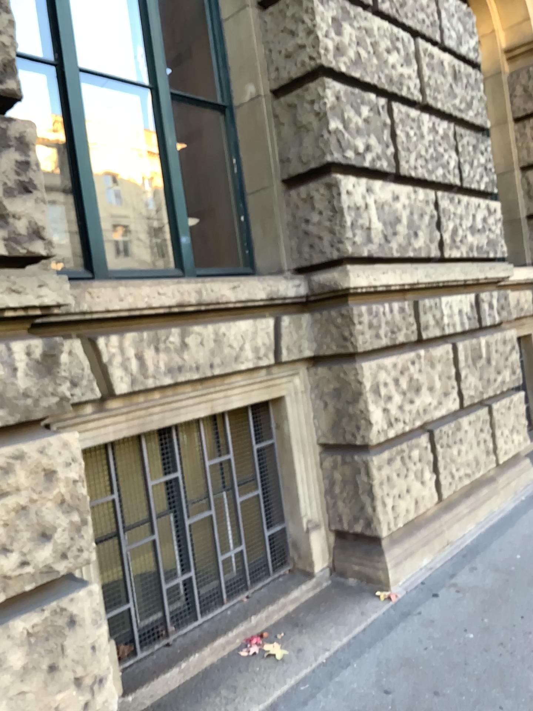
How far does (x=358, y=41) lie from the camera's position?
3.45m

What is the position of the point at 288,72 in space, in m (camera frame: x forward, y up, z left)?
(3.31, 1.53, -0.13)

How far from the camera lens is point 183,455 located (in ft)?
9.49

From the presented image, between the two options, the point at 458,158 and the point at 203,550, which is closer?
the point at 203,550

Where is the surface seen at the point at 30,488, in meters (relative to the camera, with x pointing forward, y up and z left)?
(1.82, -0.43, 0.72)

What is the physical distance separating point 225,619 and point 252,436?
92 centimetres

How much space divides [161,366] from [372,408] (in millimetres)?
1276

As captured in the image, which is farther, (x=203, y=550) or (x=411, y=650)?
(x=203, y=550)

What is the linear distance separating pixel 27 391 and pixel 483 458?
11.1 ft

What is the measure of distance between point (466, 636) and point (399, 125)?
288cm

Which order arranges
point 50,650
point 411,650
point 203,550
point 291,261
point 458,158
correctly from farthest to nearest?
point 458,158
point 291,261
point 203,550
point 411,650
point 50,650

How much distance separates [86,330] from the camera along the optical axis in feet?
7.68

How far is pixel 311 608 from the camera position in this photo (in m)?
3.05

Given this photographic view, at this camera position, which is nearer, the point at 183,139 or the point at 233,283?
the point at 233,283

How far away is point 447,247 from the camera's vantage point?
3.99 metres

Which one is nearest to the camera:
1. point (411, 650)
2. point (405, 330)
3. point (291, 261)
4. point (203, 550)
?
point (411, 650)

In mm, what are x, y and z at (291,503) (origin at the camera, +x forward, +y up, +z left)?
(3371, -877, -149)

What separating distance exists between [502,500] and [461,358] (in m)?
1.08

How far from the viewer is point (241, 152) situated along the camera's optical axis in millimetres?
3502

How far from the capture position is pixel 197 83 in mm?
4395

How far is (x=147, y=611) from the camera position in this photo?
2725mm

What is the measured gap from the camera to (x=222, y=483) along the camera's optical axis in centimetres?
310

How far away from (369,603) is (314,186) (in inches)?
87.7
